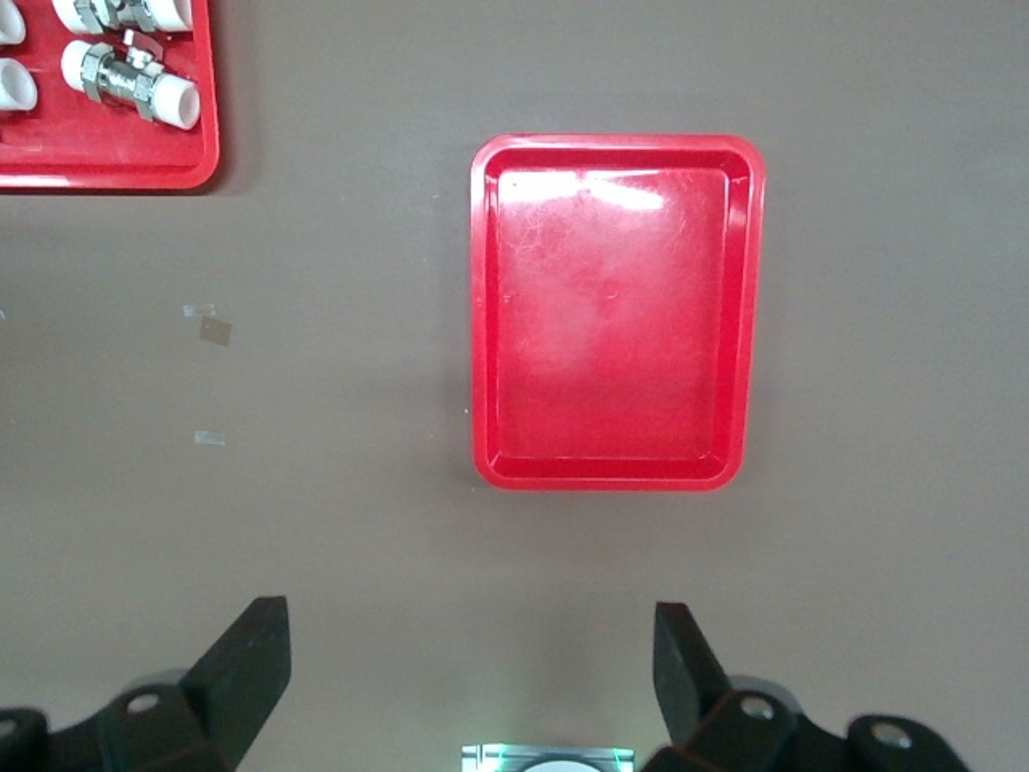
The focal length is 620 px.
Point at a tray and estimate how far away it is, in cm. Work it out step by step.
Pixel: (616, 245)
Edge pixels: (618, 135), (618, 488)
Span in the image = 488 - 135 = 353 px
Physical span ≈ 32.7 cm
Depth = focal length × physical span / span in the image = 620 × 32.7 / 353 = 57.4 cm
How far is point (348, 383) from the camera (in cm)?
62.4
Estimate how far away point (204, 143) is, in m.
0.554
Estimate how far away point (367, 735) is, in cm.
71.0
